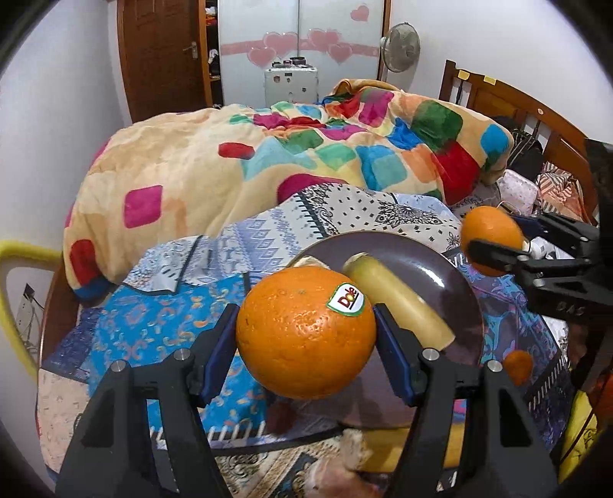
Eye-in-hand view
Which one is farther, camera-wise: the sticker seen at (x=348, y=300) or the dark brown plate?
The farther one is the dark brown plate.
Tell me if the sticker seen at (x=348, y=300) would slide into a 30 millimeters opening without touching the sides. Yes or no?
Yes
